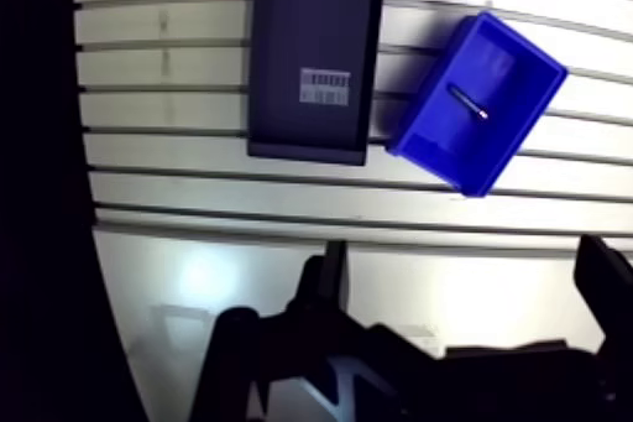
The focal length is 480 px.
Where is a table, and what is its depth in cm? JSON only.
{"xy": [354, 198], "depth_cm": 53.8}
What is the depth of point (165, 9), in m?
0.446
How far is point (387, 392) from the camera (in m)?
0.092
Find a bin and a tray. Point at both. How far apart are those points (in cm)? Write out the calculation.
Bin: at (435, 167), depth ≈ 48.6 cm
Tray: at (314, 32), depth ≈ 45.8 cm
Offset in the image plane ≈ 18.3 cm
Depth offset = 48.6 - 45.8 = 2.8 cm
Total distance = sqrt(offset in the image plane^2 + depth offset^2) = sqrt(18.3^2 + 2.8^2) = 18.5 cm
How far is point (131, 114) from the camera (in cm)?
49.0
